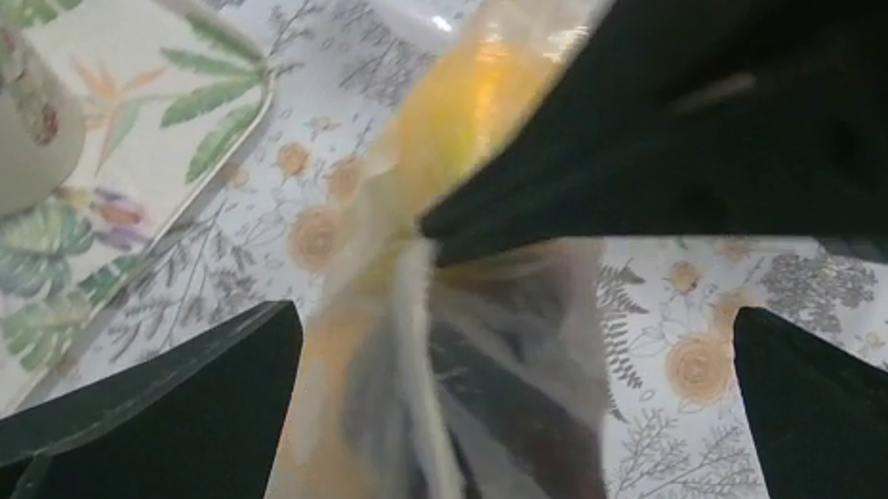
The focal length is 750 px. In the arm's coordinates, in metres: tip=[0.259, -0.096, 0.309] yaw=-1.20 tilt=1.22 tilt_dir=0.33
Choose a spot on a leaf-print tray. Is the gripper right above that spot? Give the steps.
Leaf-print tray: at (174, 86)
Spot straight below the gripper: (463, 433)
Error right in the picture ≈ -0.184 m
Error up in the picture ≈ 0.205 m
Picture right, in the arm's axes = (cos(yaw), sin(yaw)) = (cos(-1.20), sin(-1.20)) = (0.362, -0.932)
Picture up, in the arm's axes = (-sin(yaw), cos(yaw)) = (0.932, 0.362)
Move = error right × picture right + error up × picture up = -0.184 × (0.362, -0.932) + 0.205 × (0.932, 0.362) = (0.124, 0.246) m
Target = tip + move = (0.259, -0.096) + (0.124, 0.246) = (0.383, 0.150) m
Distance to move = √(0.124² + 0.246²) = 0.275 m
Lined up (within 0.02 m)? 0.275 ≥ 0.02, so no
